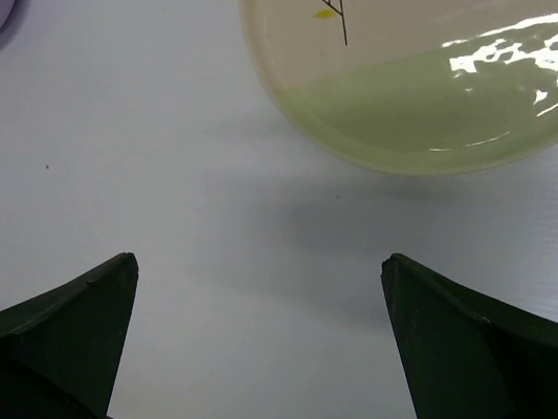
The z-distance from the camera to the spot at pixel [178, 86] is 29.1 centimetres.
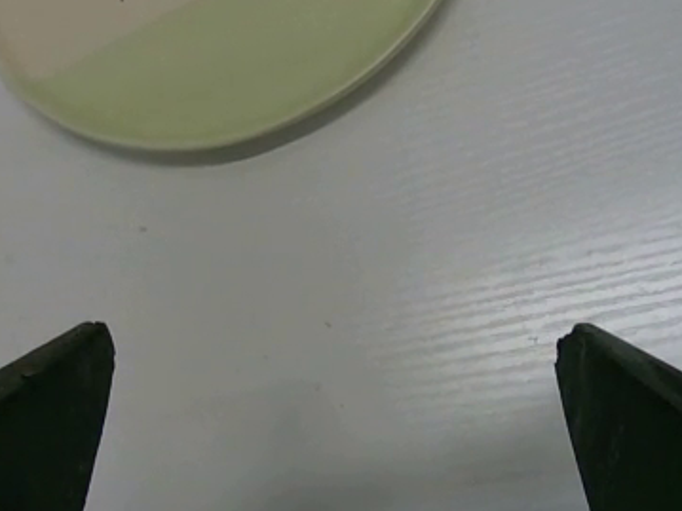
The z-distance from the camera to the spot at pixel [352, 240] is 24.4 centimetres.
